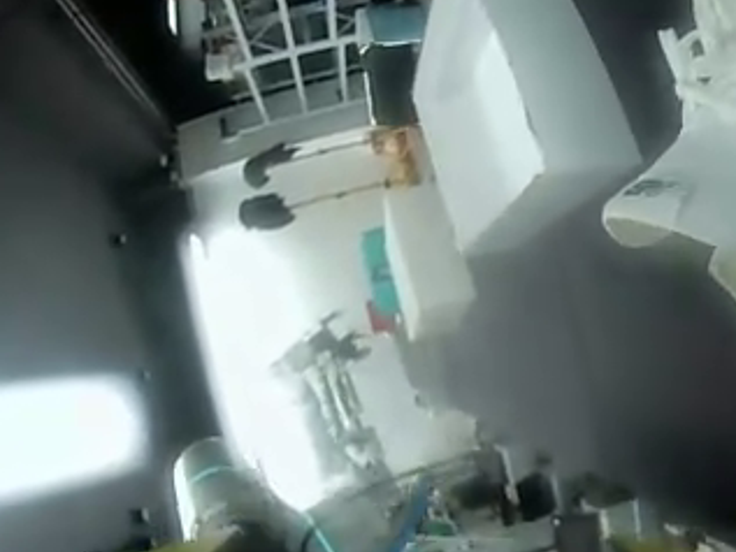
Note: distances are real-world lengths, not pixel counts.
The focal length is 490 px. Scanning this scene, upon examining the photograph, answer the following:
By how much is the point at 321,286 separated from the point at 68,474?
2.828 metres

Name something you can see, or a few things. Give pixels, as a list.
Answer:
- white box (516, 105)

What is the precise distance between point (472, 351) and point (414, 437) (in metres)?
3.112

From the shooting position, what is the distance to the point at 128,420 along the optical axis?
3.800 meters

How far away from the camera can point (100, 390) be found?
349.6 centimetres

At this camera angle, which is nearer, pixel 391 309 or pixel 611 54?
pixel 611 54

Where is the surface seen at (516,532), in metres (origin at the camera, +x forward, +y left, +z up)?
(1.918, -0.658, -1.146)

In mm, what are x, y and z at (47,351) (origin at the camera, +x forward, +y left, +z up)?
(2889, 2264, -408)

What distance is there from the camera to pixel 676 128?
0.320 meters

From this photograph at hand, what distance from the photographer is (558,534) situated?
67.47 inches

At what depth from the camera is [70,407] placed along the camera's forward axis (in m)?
2.998

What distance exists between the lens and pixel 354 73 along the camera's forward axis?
484.5cm

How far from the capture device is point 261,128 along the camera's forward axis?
16.725 feet

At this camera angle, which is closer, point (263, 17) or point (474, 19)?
point (474, 19)

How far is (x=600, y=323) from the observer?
53.0 centimetres

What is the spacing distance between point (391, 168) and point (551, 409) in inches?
164.93

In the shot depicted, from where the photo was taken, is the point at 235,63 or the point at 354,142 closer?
the point at 235,63

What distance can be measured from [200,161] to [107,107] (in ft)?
4.423
